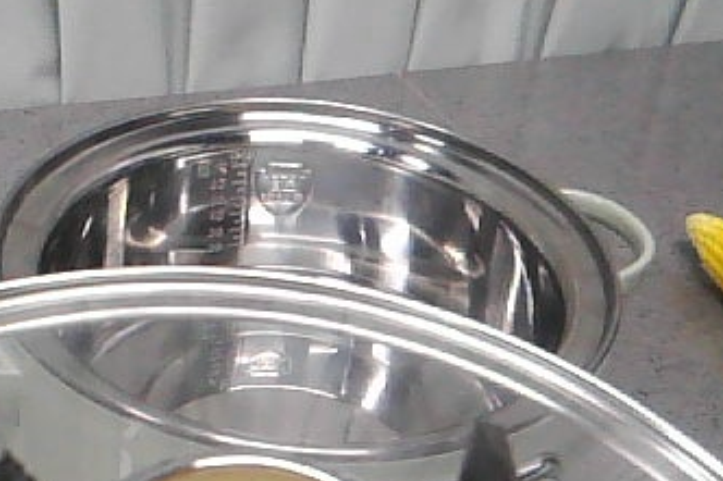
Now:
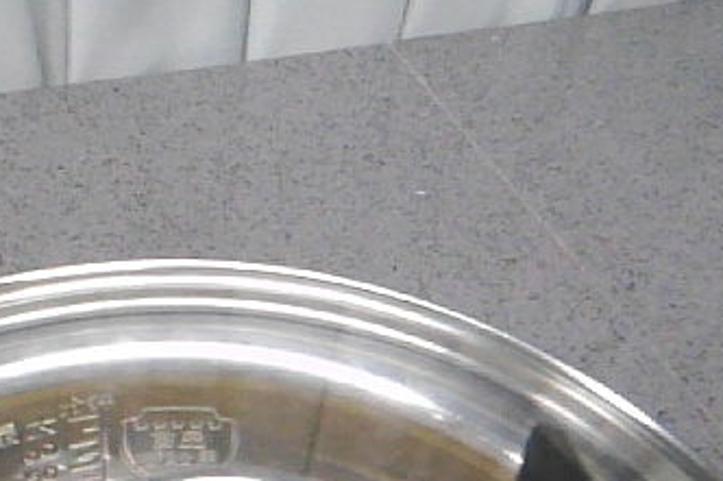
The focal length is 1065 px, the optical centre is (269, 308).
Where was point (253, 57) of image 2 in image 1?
[306, 79]
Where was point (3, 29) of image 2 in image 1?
[148, 50]
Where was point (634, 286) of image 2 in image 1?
hidden
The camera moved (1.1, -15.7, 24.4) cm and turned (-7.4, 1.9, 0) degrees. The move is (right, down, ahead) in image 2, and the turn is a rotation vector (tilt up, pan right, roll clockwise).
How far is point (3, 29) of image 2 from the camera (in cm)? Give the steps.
Match in image 1: (148, 50)
Lens distortion: small
With the camera's turn undone = (148, 50) rotated by (7.4, -1.9, 0) degrees = (106, -103)
Shift in y = -103 − 29 = -132 px
Pixels from centre = -103 − 308 = -411 px
Depth = (focal length × move down − pixels from centre × move ahead) / shift = (1065 × (-15.7) − (-411) × 24.4) / (-132) = (-16720.5 − (-10028.4)) / (-132) = -6692.1 / (-132) = 50.7 cm
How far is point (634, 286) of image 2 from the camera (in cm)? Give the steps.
Match in image 1: hidden, so can't triangulate
Estimated depth ≈ 46.4 cm
